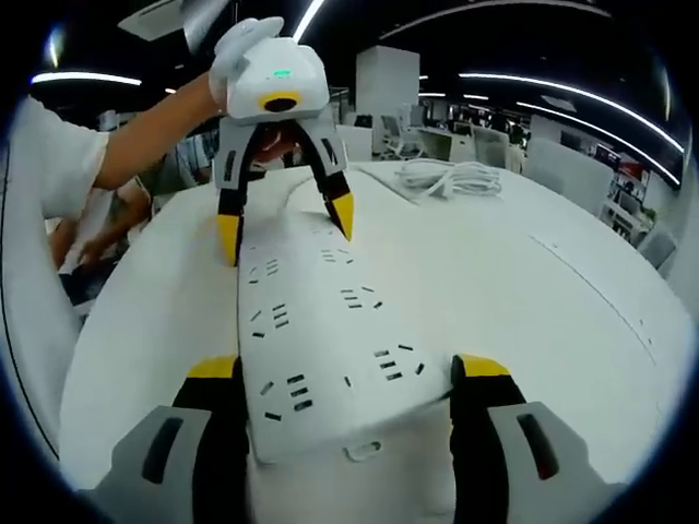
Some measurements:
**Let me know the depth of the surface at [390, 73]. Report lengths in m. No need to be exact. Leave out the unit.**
3.53

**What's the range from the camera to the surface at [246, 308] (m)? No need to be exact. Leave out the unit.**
0.13

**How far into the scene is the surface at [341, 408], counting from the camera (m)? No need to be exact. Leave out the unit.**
0.08

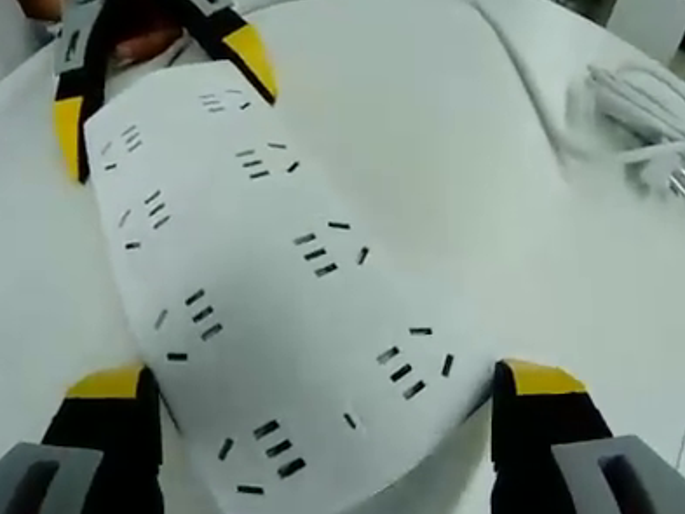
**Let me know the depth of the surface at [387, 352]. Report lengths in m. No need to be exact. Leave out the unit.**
0.10

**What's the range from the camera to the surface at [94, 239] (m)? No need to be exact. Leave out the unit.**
0.15

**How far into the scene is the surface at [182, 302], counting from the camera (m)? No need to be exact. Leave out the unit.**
0.11

